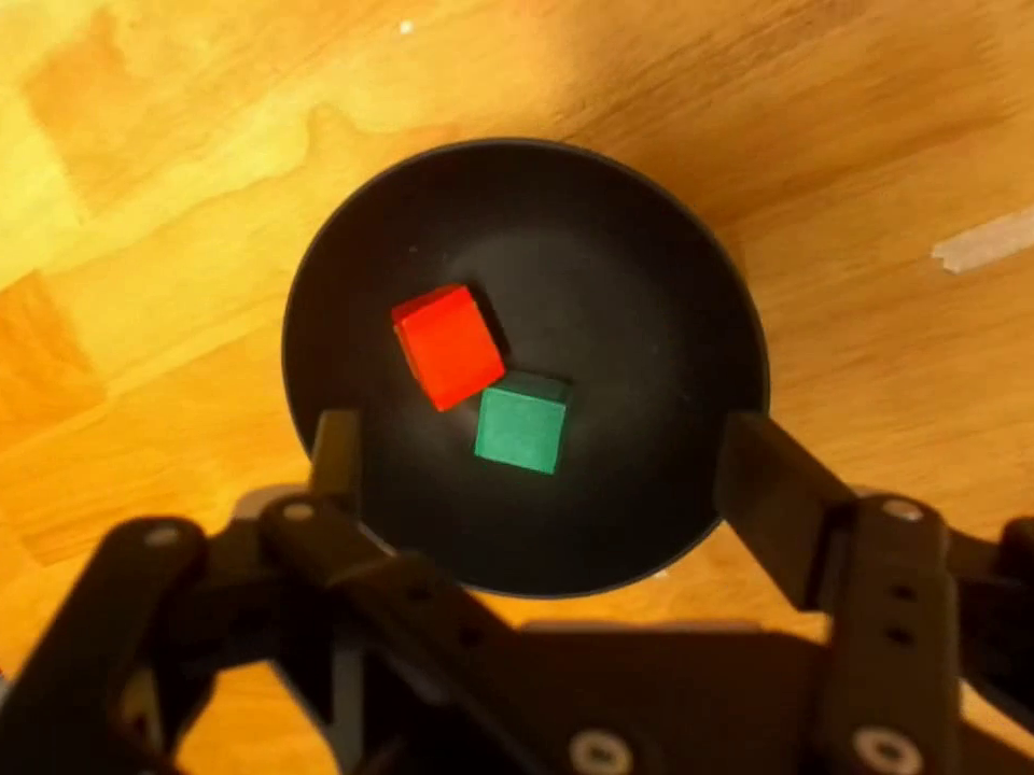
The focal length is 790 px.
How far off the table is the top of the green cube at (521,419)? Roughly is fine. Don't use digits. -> Two centimetres.
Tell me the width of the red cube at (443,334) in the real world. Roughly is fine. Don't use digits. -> Four centimetres.
